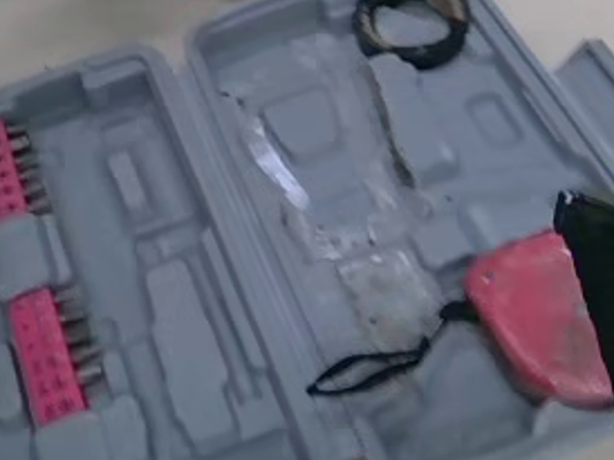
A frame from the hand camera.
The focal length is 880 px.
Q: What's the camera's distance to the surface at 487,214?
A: 317 mm
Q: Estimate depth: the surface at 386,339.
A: 299 mm
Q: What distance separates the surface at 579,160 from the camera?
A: 321 mm
